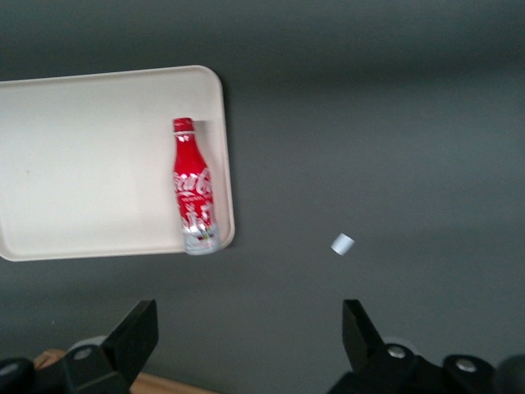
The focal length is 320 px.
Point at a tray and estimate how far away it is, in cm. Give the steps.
Pixel: (83, 164)
Opposite edges: (111, 73), (118, 256)
Apparent span = sqrt((118 - 111)^2 + (256 - 73)^2) = 183 px
Physical span: about 27.2 cm
Depth = focal length * physical span / apparent span = 320 * 27.2 / 183 = 47.6 cm
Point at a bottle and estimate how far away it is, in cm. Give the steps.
Pixel: (194, 189)
Opposite edges: (183, 118), (202, 253)
Apparent span = sqrt((202 - 183)^2 + (253 - 118)^2) = 136 px
Physical span: about 18.9 cm
Depth = focal length * physical span / apparent span = 320 * 18.9 / 136 = 44.5 cm
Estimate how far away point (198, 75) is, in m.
0.447
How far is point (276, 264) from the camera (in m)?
0.483
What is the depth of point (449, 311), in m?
0.485
